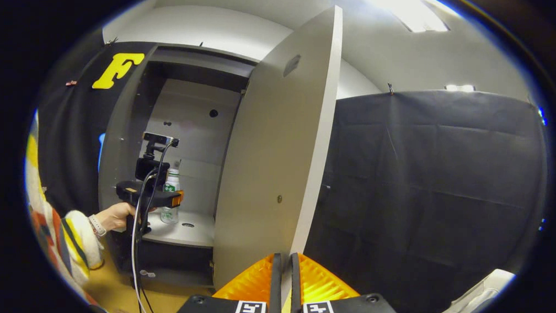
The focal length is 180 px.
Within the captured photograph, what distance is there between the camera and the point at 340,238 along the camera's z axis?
34.47 inches

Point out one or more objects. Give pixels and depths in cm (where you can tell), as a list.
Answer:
- swung-out cabinet door (275, 154): 19.8 cm
- wooden tabletop (115, 295)
- open cabinet (123, 137)
- cable (138, 281)

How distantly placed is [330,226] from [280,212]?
0.943 meters

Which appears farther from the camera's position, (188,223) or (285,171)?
(188,223)

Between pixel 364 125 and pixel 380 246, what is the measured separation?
2.562 ft

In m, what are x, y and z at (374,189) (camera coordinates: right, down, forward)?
(0.505, 0.187, 0.815)

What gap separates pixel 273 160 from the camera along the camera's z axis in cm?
19.8

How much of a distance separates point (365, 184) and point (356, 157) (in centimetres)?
19.0

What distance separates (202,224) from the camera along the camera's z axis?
1.682 ft

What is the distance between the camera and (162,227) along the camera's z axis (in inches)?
15.95

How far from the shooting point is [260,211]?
0.198m

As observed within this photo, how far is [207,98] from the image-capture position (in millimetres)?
689

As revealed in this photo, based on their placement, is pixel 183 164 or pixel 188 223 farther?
pixel 183 164

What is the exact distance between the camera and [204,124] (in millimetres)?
686

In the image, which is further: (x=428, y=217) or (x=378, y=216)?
(x=378, y=216)

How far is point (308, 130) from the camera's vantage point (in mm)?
155

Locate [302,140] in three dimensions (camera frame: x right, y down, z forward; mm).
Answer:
(22, -17, 159)

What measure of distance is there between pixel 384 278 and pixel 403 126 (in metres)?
0.927
